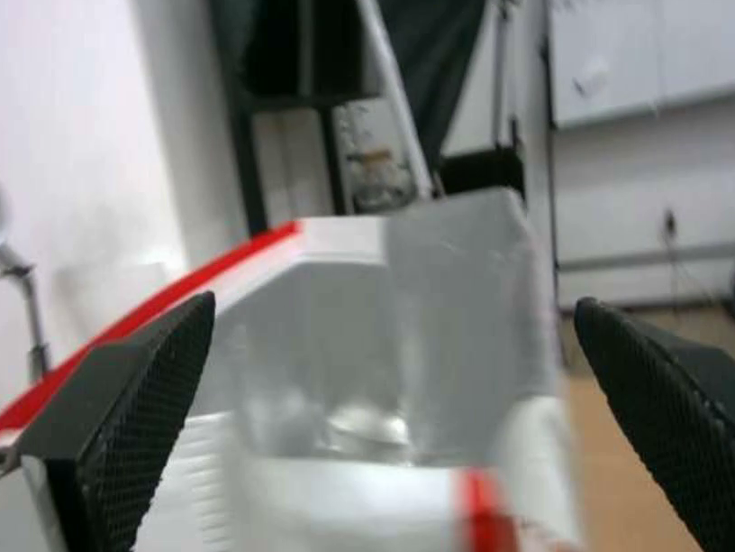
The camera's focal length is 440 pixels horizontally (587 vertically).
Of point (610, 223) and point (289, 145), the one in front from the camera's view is point (289, 145).
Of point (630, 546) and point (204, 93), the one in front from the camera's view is point (630, 546).
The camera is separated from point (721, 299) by 2.46 m.
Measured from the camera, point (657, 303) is 2.56 m away.
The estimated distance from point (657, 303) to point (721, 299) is 0.30 m.
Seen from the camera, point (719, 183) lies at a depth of 2.37 m.
